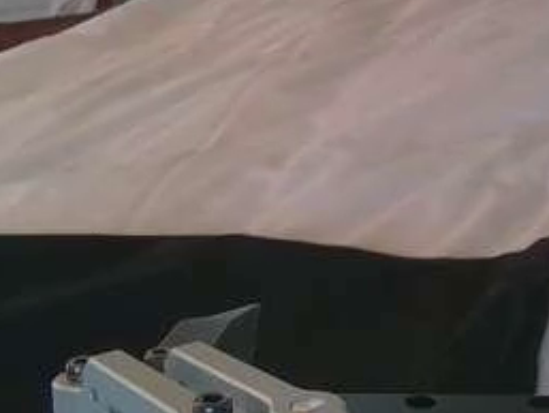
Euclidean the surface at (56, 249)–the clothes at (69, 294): 6.7 centimeters
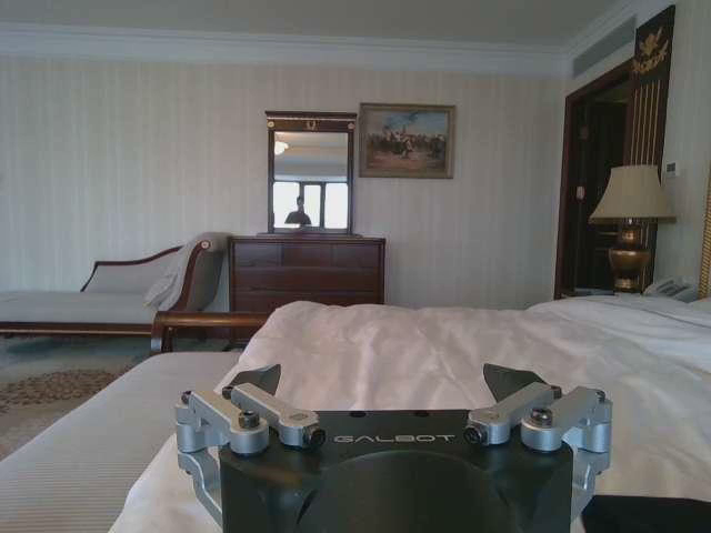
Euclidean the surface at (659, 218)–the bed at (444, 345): 193.5 centimeters
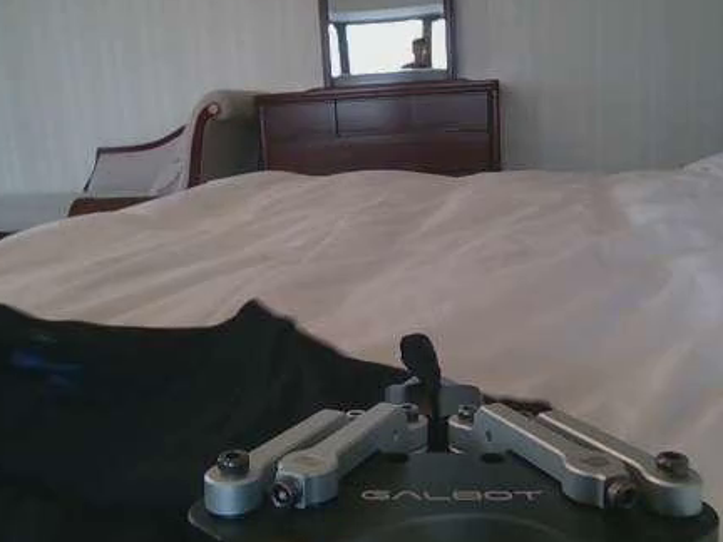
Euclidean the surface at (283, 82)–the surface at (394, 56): 62.6 centimeters
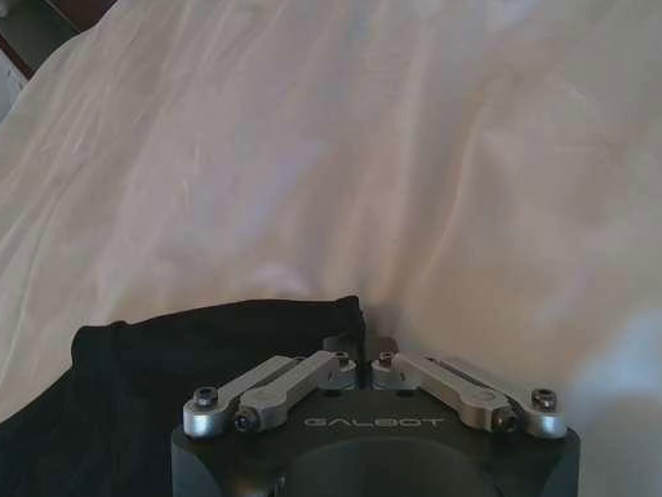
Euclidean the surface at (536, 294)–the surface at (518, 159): 6.5 centimeters
